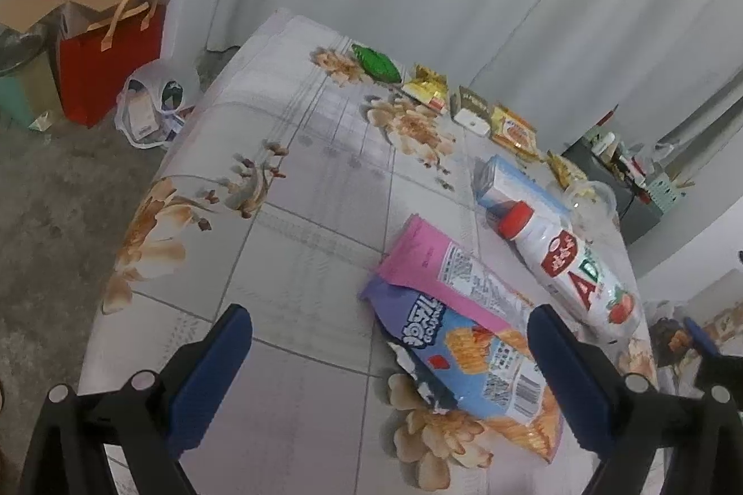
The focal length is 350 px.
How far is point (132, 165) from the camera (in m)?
0.712
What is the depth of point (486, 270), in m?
0.296
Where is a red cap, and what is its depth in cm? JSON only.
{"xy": [518, 216], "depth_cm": 32.8}
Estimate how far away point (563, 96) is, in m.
1.001
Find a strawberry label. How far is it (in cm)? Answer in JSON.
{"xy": [562, 249], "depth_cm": 31.1}
